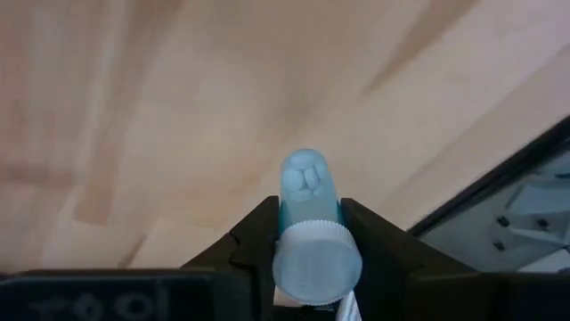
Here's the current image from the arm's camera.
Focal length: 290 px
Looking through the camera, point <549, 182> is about 19.1 cm away.
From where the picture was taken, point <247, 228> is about 7.8 cm away.
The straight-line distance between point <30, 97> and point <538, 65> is 23.9 cm.
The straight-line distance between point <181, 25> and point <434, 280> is 11.8 cm.
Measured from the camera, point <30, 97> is 12.7 cm away.
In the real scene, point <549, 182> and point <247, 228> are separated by 21.9 cm, point to point.
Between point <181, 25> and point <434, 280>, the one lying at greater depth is point <181, 25>.
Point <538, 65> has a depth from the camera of 14.0 cm.
